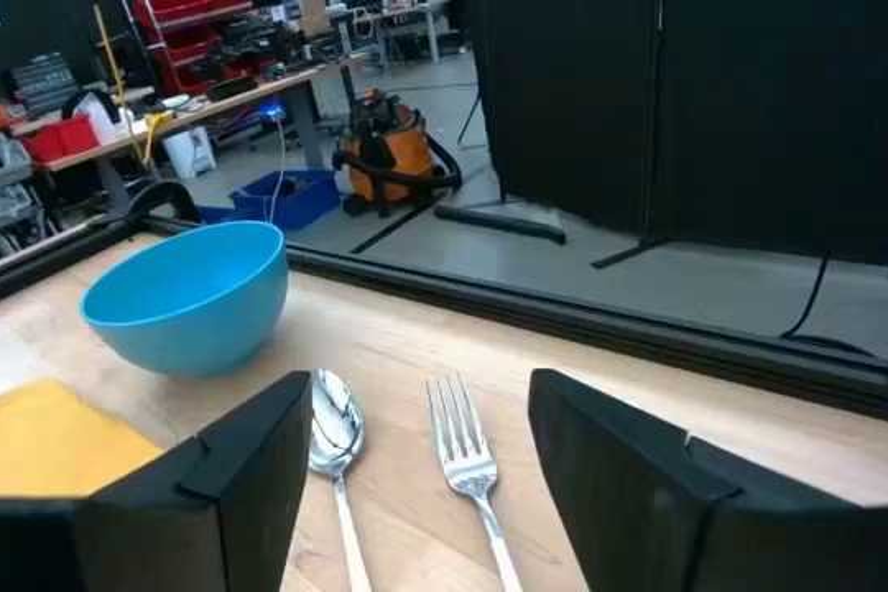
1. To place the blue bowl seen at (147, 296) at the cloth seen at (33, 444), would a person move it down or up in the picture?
down
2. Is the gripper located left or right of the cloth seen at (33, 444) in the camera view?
right
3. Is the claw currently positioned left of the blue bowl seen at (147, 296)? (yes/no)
No.
